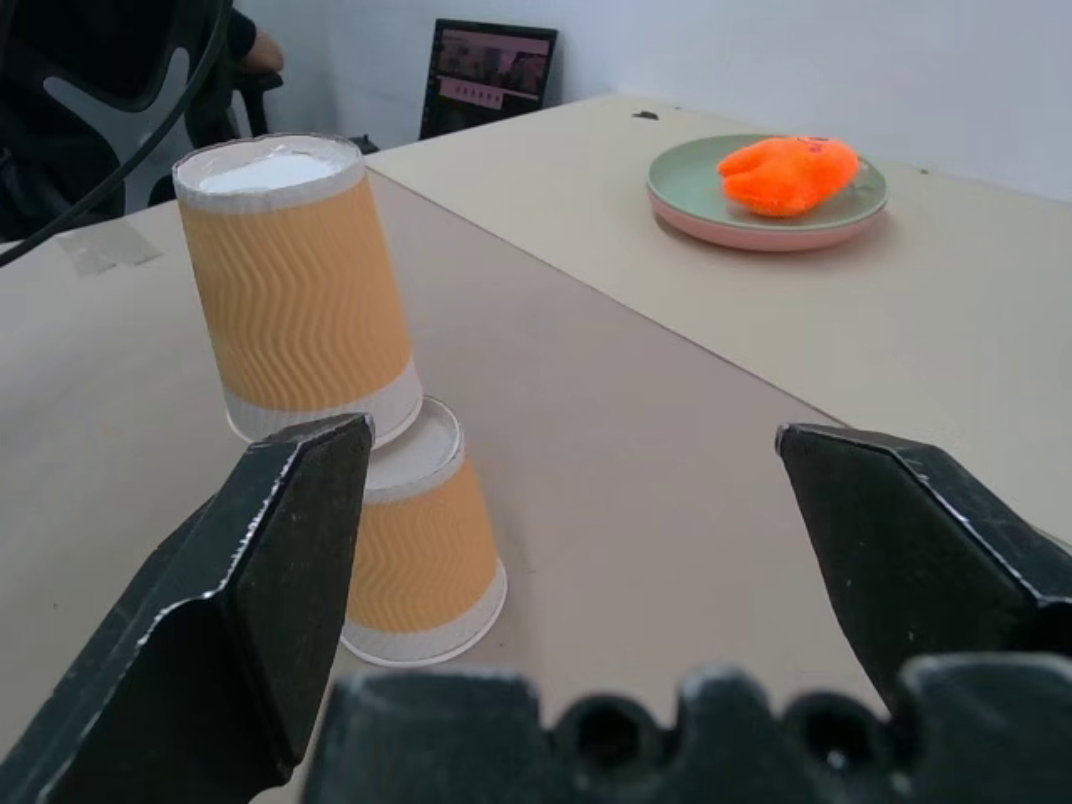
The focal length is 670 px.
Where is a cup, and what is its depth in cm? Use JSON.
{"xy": [280, 221], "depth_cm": 16.7}
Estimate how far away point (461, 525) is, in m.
0.23
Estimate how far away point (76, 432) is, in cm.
36.6
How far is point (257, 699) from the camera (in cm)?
6.3
